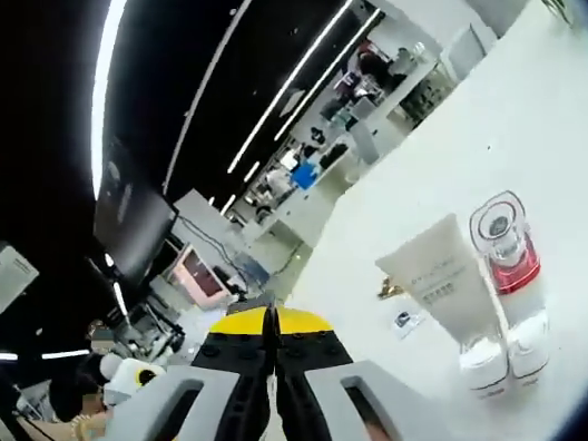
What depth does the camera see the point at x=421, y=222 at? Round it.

Maybe 45 centimetres.

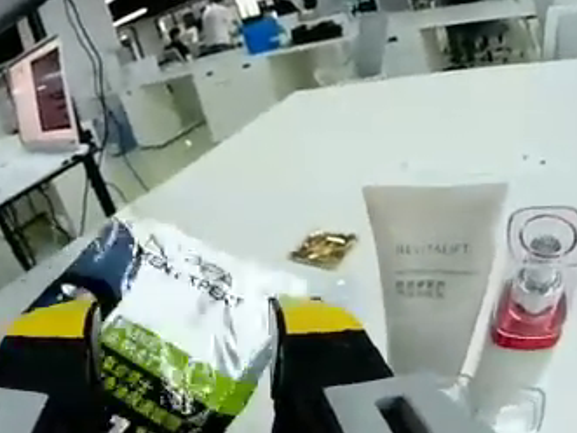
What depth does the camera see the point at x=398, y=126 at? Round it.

Maybe 71 centimetres.

